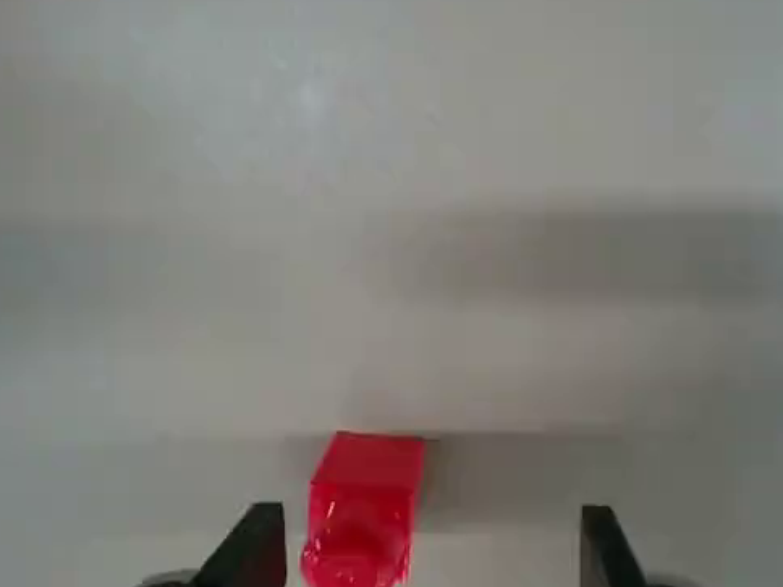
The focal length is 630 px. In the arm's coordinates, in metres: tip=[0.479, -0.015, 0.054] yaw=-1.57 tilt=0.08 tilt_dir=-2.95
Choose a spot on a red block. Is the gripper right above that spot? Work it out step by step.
Red block: pixel (363, 539)
Spot straight below the gripper: (444, 434)
Offset right in the picture ≈ -0.020 m
Offset up in the picture ≈ -0.010 m
Picture right, in the arm's axes = (cos(yaw), sin(yaw)) = (cos(-1.57), sin(-1.57)) = (0.001, -1.000)
Picture up, in the arm's axes = (-sin(yaw), cos(yaw)) = (1.000, 0.001)
Move = offset right × picture right + offset up × picture up = -0.020 × (0.001, -1.000) + (-0.010) × (1.000, 0.001) = (-0.010, 0.020) m
New position = tip + move = (0.479, -0.015) + (-0.010, 0.020) = (0.469, 0.005) m
Distance to move = √((-0.010)² + 0.020²) = 0.022 m
Lined up (within 0.02 m)? 0.022 ≥ 0.02, so no
